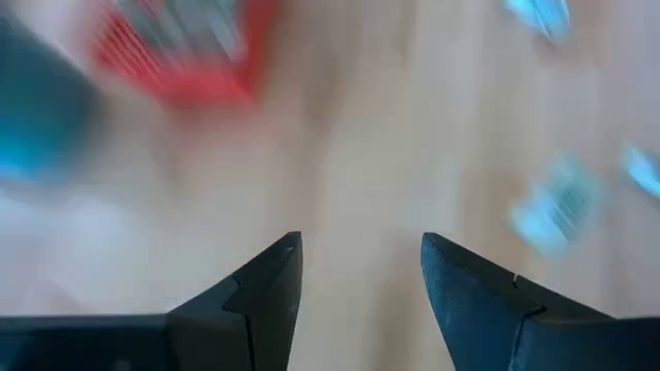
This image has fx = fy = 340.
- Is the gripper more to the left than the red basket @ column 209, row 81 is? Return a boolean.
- false
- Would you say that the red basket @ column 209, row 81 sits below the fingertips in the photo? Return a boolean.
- false
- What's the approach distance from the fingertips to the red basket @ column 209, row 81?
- 12.3 cm
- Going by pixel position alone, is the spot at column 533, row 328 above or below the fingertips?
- below
